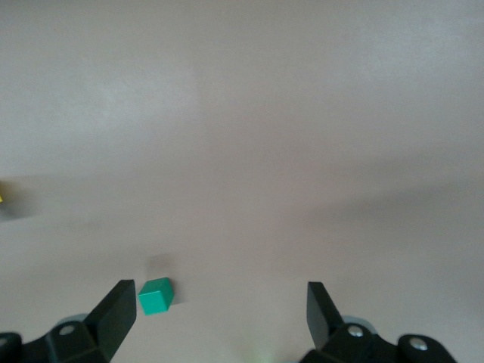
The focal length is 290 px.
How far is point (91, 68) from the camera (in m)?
0.52
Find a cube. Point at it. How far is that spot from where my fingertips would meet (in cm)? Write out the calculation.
Where the fingertips would meet: at (224, 289), depth ≈ 16.4 cm
Cube: at (155, 296), depth ≈ 55.3 cm
Ahead = object depth - fingertip depth = 55.3 - 16.4 = 38.9 cm
Right of the fingertips ≈ -15.7 cm
Down from the fingertips ≈ 15.7 cm
Distance = sqrt(ahead^2 + right^2 + down^2) = sqrt(38.9^2 + (-15.7)^2 + 15.7^2) = 44.8 cm
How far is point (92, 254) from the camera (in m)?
0.60
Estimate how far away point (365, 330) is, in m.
0.10
